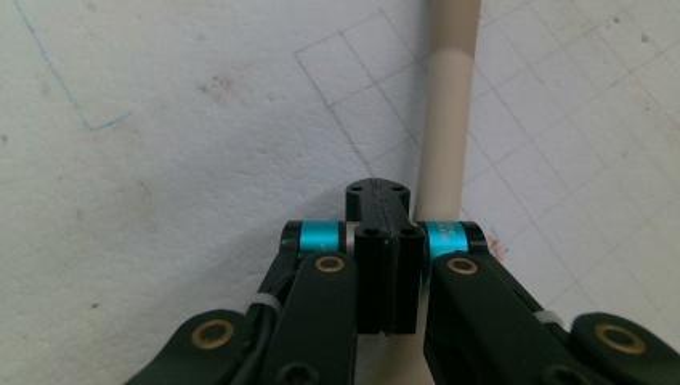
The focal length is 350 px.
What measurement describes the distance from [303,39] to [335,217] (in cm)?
6.6

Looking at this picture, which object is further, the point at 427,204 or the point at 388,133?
the point at 388,133

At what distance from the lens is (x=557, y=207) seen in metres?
0.122

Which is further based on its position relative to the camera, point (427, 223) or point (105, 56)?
point (105, 56)

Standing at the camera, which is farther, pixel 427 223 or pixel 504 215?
pixel 504 215

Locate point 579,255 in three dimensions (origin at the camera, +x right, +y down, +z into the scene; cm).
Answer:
(8.2, 2.2, 11.9)

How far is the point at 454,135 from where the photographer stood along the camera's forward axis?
10.3 centimetres

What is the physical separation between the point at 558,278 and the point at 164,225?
12.8cm

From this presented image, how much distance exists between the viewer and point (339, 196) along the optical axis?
0.371 ft

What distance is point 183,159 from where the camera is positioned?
0.109 meters

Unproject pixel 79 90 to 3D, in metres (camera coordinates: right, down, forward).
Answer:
(-0.084, -0.033, 0.110)

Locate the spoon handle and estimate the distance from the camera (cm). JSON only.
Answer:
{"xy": [448, 121], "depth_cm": 10.7}

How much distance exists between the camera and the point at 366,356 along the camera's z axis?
0.284 feet

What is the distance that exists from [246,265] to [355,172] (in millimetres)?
45

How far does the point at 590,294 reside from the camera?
0.116m

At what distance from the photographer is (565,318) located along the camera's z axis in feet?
0.370

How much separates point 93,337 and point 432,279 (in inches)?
3.61

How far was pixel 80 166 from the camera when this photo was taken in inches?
4.13
